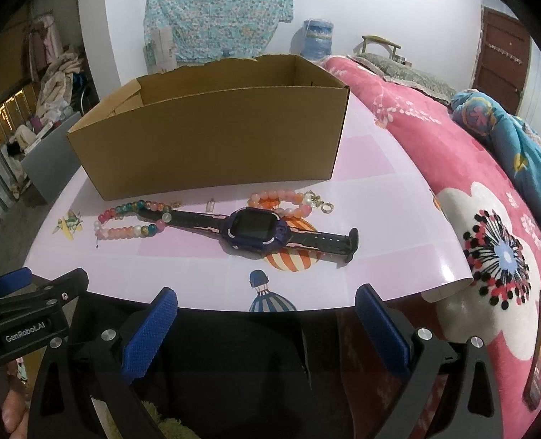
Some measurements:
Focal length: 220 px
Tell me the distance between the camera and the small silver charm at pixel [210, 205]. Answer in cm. It's roughly 22.5 cm from the lens.
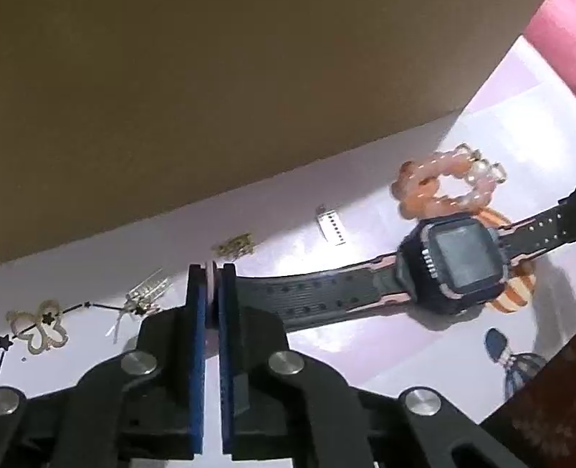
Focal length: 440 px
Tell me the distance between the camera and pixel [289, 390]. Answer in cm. It's roughly 7.6 cm from the lens.
